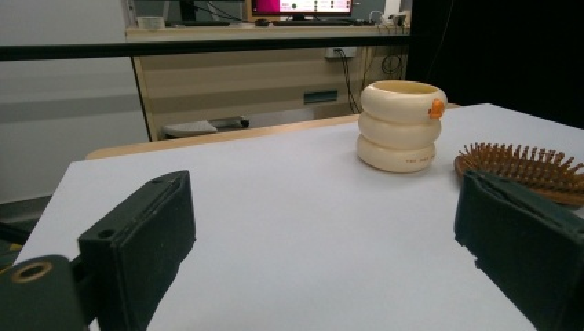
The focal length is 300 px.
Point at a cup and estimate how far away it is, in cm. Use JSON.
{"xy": [401, 134], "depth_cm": 35.1}
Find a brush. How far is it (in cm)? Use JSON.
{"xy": [528, 168], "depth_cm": 34.6}
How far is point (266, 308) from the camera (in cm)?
20.4
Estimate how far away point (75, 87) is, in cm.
120.0
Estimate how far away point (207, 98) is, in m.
1.468
